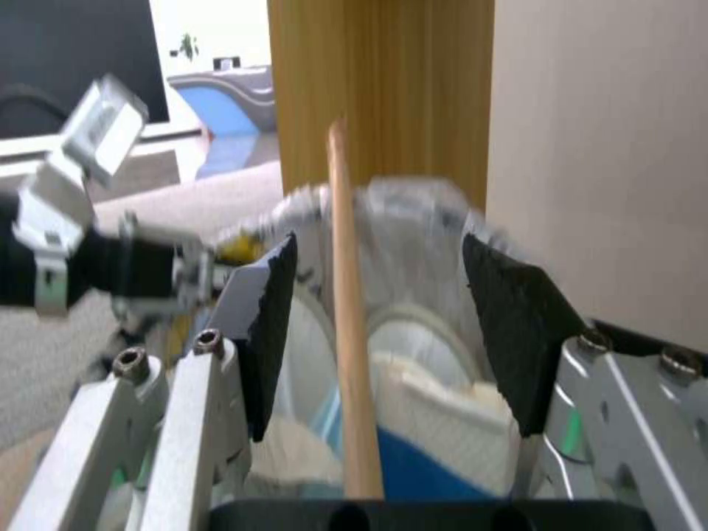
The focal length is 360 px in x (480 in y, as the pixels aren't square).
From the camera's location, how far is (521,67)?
74.7 centimetres

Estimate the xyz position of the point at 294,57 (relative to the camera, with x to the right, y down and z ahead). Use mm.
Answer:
(-49, -126, 288)

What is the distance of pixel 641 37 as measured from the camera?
603 mm

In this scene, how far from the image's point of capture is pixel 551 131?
2.410ft

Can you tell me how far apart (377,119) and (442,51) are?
12.0 centimetres

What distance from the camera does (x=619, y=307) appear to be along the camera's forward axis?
2.346 feet

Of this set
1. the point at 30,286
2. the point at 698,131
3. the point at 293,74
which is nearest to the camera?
the point at 30,286

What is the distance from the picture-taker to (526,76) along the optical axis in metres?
0.74

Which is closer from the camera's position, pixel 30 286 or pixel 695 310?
pixel 30 286

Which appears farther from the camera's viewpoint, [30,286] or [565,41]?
[565,41]

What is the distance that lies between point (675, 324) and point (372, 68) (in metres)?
0.70

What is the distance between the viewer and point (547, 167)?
0.76 m

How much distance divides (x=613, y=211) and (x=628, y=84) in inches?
6.87

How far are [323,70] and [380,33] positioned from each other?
74mm

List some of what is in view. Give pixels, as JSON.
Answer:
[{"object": "wooden stick", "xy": [346, 295]}]

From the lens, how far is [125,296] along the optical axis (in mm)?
186

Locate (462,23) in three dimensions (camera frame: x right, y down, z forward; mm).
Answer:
(129, -219, 427)

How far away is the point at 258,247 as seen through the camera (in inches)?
9.36
